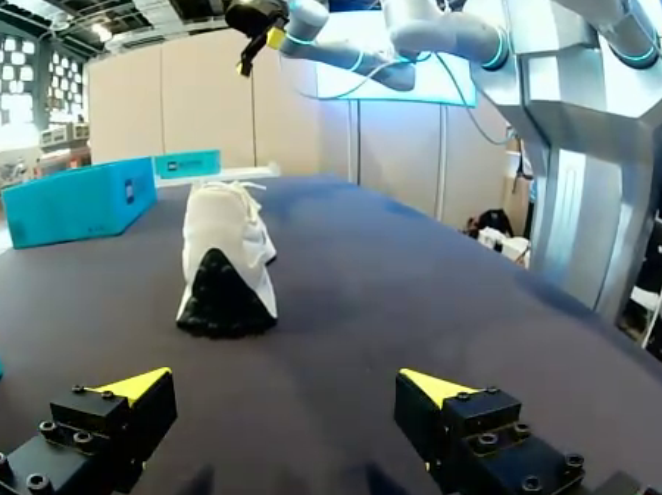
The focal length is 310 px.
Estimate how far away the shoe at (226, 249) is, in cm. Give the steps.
True size: about 12.8 cm
Opposite edges: (226, 184), (226, 337)
Size in the image = 337 - 184 = 153 px
Depth = focal length * true size / size in the image = 310 * 12.8 / 153 = 25.9 cm
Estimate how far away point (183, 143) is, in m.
2.35
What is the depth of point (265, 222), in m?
0.60
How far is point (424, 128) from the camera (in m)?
2.30
